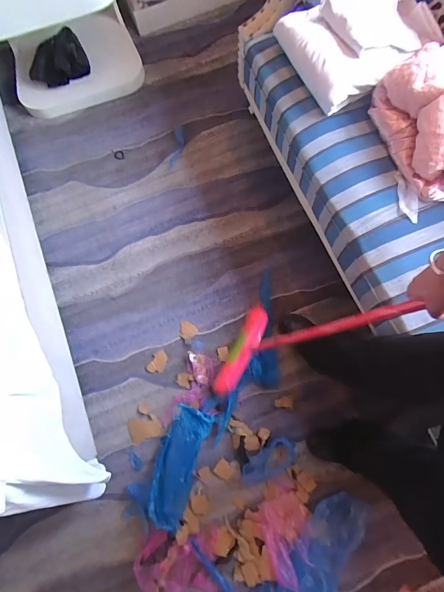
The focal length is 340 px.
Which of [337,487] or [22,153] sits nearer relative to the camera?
[337,487]

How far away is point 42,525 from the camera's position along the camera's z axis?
106.0 centimetres

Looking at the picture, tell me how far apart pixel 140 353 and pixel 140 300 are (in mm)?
198

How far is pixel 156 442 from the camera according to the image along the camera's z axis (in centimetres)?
113.7

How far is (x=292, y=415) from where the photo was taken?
1.16 m

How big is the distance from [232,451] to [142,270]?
2.370 feet

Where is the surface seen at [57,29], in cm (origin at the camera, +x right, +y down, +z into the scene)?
(-64.7, -104.5, 134.3)

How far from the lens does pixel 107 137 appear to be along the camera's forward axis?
1433 mm

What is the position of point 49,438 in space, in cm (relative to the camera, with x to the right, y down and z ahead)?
(-42.4, 35.1, 84.1)

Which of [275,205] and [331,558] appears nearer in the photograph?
[331,558]

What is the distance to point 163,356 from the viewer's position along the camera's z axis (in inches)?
47.72

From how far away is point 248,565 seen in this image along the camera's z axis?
1.01 m

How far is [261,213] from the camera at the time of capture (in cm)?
133.1

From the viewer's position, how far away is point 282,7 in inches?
42.27

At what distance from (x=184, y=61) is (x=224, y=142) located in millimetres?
403

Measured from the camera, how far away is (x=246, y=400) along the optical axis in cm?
116.9

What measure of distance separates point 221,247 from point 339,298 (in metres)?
0.47

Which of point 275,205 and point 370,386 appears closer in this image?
point 370,386

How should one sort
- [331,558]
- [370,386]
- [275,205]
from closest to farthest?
1. [370,386]
2. [331,558]
3. [275,205]

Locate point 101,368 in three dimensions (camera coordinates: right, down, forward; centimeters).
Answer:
(-42.8, 25.7, 121.2)

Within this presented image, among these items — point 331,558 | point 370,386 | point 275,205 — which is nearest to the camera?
point 370,386

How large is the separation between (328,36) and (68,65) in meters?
1.04

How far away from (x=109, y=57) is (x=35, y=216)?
721 millimetres
